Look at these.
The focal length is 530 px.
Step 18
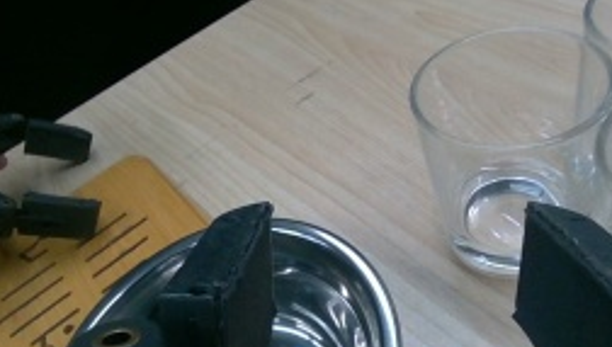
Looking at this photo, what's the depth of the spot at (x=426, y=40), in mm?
It's about 375 mm away.

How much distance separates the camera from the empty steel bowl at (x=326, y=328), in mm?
I'd estimate 230 mm.

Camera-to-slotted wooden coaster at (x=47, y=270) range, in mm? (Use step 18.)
Around 310 mm.

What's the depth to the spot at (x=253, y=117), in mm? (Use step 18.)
About 369 mm.

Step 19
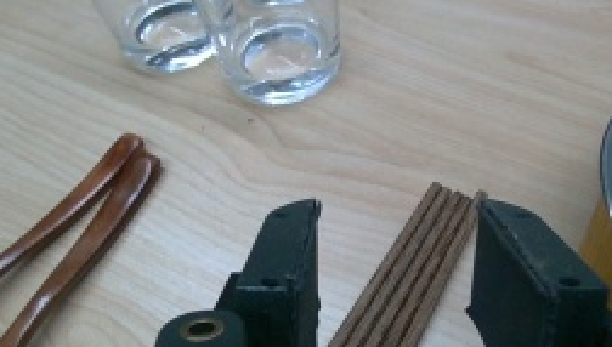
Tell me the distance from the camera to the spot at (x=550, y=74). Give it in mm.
Roughly 263 mm.

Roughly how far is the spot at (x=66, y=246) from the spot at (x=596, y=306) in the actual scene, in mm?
226 mm

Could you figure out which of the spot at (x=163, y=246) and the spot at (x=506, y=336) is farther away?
I think the spot at (x=163, y=246).

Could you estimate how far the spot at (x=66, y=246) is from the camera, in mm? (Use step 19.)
Maybe 241 mm.

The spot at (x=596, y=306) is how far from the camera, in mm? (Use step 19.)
It's about 68 mm away.

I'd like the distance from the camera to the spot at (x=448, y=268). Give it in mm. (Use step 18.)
The depth is 239 mm.

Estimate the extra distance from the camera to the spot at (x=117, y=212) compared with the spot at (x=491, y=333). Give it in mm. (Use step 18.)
The spot at (x=117, y=212) is farther by 117 mm.

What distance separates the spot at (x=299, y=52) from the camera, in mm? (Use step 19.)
About 259 mm from the camera.

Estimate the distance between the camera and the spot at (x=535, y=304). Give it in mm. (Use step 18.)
Estimated at 93 mm.

